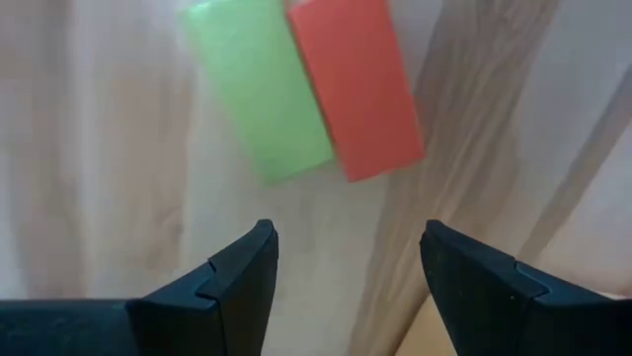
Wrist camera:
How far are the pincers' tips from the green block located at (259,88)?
approx. 5.7 cm
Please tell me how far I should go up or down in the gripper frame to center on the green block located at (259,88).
up 4.8 cm
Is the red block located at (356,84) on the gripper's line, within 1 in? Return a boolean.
false
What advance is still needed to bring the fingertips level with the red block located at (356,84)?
approx. 1.1 cm
